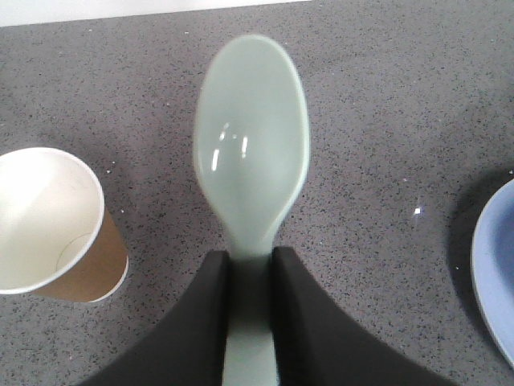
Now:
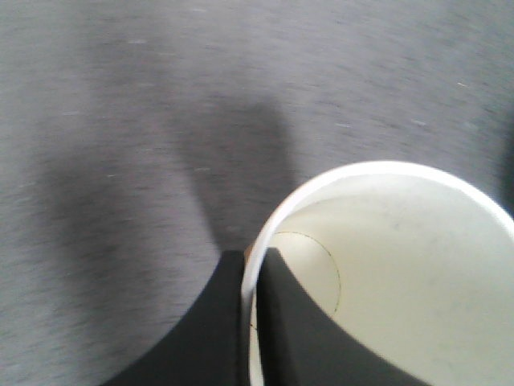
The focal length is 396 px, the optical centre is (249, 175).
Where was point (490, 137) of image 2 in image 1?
[447, 196]
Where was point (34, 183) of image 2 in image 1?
[124, 159]
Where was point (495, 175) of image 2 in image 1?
[446, 223]
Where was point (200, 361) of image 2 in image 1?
on the gripper
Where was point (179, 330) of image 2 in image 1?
on the gripper
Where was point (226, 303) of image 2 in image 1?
on the gripper
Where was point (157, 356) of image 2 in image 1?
on the gripper
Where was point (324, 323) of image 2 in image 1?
on the gripper
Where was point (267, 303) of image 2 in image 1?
on the gripper
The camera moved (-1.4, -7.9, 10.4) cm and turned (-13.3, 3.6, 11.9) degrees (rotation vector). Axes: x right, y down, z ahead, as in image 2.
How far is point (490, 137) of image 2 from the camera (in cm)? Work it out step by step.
Same point in image 1: (447, 196)
Lens distortion: small
Corrected for the turn = (447, 196) rotated by (13.3, -3.6, -11.9) degrees = (412, 66)
Shift in x = 412 - 490 = -78 px
Pixels from centre = 412 - 249 = 163 px
Depth = (focal length * move right - pixels from centre * move ahead) / shift = (396 * (-1.4) - 163 * 10.4) / (-78) = (-554.4 - 1695.2) / (-78) = -2249.6 / (-78) = 28.8 cm
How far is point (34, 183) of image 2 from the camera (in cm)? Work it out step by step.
Same point in image 1: (124, 159)
Lens distortion: small
Corrected for the turn = (124, 159) rotated by (13.3, -3.6, -11.9) degrees = (81, 94)
Shift in y = 94 - 183 = -89 px
Pixels from centre = 94 - 175 = -81 px
Depth = (focal length * move down - pixels from centre * move ahead) / shift = (396 * (-7.9) - (-81) * 10.4) / (-89) = (-3128.4 - (-842.4)) / (-89) = -2286 / (-89) = 25.7 cm
